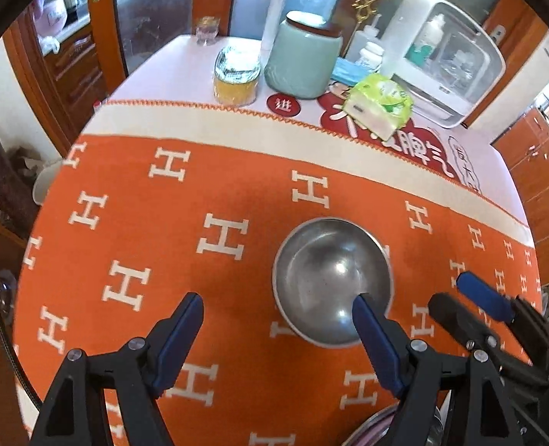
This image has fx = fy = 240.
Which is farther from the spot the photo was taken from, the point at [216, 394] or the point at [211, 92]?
The point at [211, 92] sits farther back.
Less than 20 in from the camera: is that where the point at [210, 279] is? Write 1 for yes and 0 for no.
1
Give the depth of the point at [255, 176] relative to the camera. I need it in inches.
Maybe 10.8 in.
